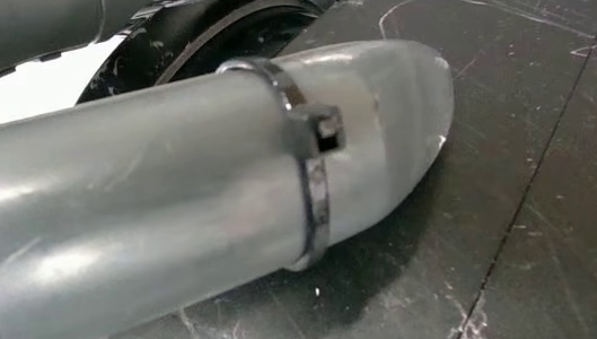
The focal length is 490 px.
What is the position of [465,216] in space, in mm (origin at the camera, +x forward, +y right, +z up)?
(65, 21, -6)

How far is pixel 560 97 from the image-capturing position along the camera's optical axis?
0.246ft

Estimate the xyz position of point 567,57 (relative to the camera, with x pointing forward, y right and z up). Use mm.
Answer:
(81, 42, 18)

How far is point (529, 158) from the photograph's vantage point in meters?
0.07

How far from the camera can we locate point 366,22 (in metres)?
0.09

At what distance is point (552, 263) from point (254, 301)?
0.04 m

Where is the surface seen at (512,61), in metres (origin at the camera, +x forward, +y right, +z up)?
(0.081, 0.034, 0.017)

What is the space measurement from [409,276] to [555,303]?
16 millimetres

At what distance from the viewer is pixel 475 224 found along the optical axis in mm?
64

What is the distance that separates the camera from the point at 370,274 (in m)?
0.06

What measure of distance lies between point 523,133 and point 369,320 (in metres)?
0.04

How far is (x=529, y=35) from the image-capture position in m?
0.09

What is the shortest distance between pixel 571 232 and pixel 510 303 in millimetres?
12

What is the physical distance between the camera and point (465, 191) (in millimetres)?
67

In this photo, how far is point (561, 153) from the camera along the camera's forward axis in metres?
0.07

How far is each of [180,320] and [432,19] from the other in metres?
0.07

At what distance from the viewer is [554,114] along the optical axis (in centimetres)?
7.3
